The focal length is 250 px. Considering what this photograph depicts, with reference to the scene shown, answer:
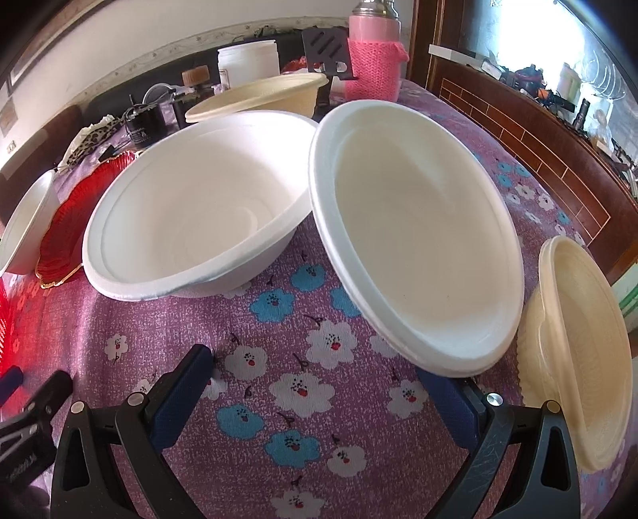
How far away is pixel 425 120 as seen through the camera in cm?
10.1

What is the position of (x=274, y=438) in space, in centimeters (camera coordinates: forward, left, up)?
(9.4, 1.8, -7.5)

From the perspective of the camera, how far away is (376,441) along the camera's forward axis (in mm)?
92

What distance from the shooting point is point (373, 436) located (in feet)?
0.31

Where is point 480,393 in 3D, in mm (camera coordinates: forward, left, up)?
(67, -60, -43)

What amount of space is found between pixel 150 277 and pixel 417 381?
14.8 cm

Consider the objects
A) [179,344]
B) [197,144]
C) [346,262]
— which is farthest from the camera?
[197,144]

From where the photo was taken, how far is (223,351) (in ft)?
0.38

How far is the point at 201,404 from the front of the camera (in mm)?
101

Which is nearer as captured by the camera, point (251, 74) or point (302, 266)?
point (302, 266)

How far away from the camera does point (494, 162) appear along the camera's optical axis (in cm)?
21.6

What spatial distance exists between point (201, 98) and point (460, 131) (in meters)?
0.34

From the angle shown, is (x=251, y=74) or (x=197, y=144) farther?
(x=251, y=74)

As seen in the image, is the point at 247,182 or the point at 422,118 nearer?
the point at 422,118

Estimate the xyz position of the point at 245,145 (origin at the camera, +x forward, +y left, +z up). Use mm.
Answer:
(144, 47, 88)

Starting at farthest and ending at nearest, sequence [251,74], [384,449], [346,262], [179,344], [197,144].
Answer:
[251,74]
[197,144]
[179,344]
[384,449]
[346,262]

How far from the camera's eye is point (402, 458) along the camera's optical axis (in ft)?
0.28

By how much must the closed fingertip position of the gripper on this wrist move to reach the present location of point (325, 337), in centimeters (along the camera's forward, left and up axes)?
(-0.9, -0.4, 0.6)

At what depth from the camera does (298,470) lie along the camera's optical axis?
0.09 m

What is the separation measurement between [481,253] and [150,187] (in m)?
0.21

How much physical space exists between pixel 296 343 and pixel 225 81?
31.8 cm

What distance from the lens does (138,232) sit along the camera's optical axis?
11.9cm

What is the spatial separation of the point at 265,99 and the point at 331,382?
0.570 ft

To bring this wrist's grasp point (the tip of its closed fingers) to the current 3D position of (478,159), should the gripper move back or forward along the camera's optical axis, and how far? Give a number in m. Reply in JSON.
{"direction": "forward", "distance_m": 0.087}

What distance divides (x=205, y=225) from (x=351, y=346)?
111 millimetres

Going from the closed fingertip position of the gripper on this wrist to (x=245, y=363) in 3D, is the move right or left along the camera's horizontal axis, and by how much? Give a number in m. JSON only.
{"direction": "left", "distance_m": 0.036}

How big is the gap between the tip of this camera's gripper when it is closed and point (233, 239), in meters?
0.08
